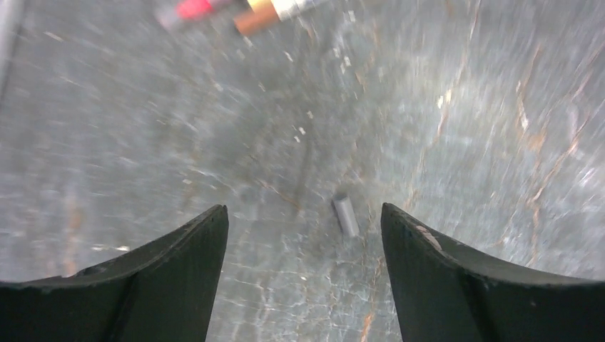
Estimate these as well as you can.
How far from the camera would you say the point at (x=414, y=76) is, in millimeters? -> approximately 225 millimeters
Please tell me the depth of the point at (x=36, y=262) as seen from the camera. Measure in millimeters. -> approximately 272 millimeters
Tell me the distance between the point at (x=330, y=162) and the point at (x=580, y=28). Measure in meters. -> approximately 0.196 meters
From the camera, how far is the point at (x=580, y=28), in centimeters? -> approximately 21.2 centimeters
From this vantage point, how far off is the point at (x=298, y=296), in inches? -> approximately 10.2 inches
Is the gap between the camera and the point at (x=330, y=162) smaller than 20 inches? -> yes
